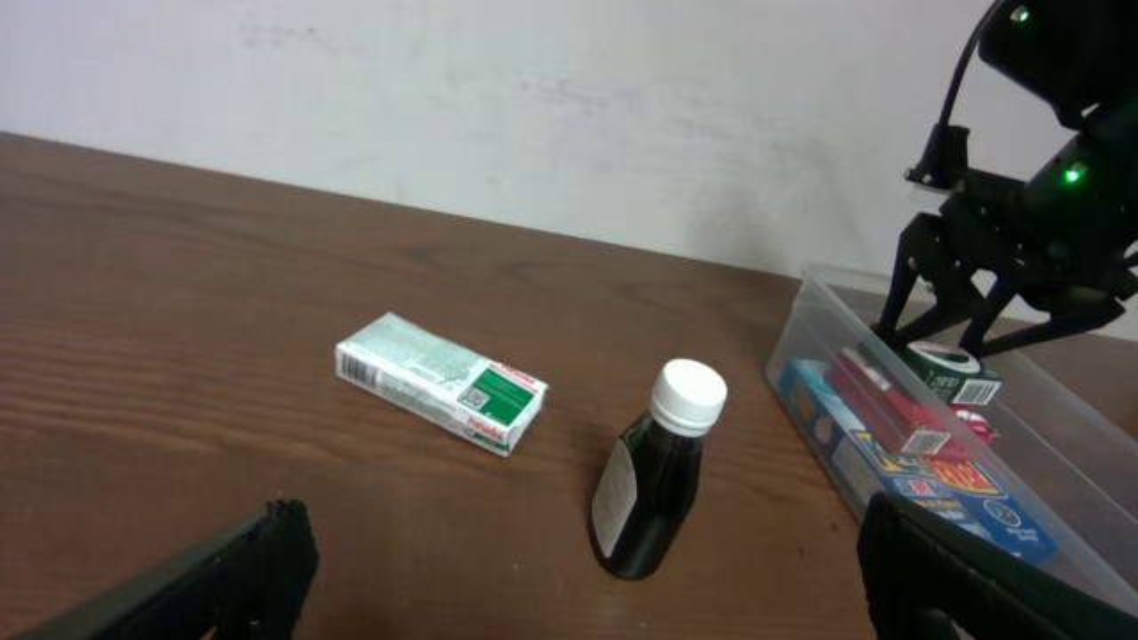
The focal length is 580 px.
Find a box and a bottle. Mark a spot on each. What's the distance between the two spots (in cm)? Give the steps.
Box: pixel (459, 390), depth ≈ 33.3 cm
Bottle: pixel (649, 479), depth ≈ 25.9 cm
Difference in the image plane ≈ 10.4 cm
Depth difference = 33.3 − 25.9 = 7.4 cm
Total distance = √(difference in the image plane² + depth difference²) = √(10.4² + 7.4²) = 12.8 cm
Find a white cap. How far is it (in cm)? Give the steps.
Pixel: (689, 392)
Opposite edges: (671, 431), (704, 364)
Size in pixels = √((704 − 671)² + (431 − 364)²) = 75 px
Physical size ≈ 3.3 cm
Depth = focal length × physical size ÷ size in pixels = 580 × 3.3 ÷ 75 = 25.5 cm
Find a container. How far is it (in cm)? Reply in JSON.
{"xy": [1060, 459], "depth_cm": 35.7}
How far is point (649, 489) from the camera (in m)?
0.260
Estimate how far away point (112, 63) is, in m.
0.495
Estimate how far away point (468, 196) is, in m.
0.591
